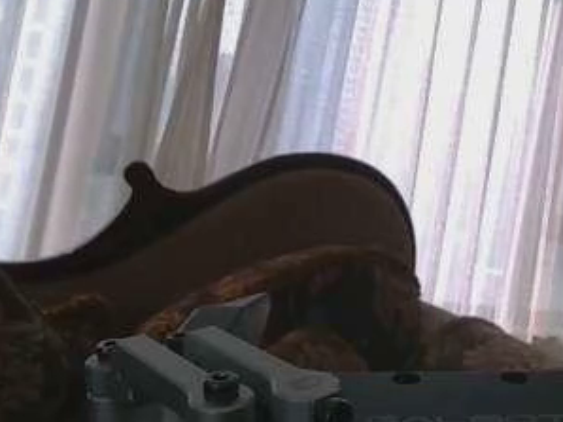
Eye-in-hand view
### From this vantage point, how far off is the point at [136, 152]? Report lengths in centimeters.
243.6 cm

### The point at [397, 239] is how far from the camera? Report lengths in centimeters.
207.2 cm

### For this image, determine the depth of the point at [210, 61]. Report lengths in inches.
97.4 in

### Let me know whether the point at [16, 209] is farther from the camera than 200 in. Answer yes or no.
no

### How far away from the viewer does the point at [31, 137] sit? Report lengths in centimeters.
232.5 cm

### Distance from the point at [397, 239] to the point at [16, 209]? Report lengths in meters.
1.124 m

